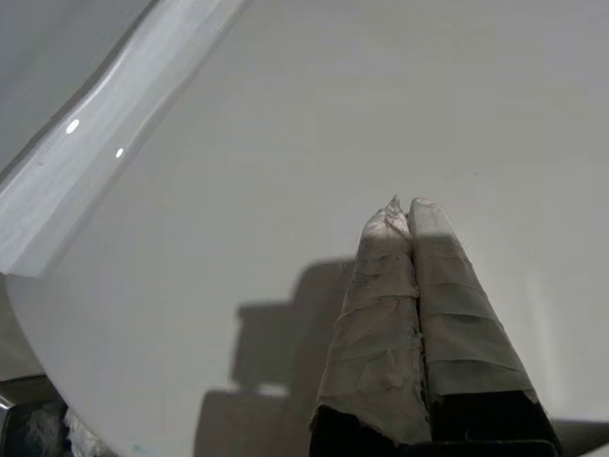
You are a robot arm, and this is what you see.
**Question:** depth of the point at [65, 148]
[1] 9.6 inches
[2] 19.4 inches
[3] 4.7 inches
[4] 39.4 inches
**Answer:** 2

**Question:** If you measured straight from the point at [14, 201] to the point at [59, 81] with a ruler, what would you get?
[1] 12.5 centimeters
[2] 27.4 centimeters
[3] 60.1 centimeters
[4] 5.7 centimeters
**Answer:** 1

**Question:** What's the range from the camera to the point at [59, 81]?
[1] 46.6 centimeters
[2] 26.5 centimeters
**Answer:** 1

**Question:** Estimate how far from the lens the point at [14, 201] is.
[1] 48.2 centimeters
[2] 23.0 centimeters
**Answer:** 1

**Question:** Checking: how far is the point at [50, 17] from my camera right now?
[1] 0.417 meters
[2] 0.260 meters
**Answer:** 1

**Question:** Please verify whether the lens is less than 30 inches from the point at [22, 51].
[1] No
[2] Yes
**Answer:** 2

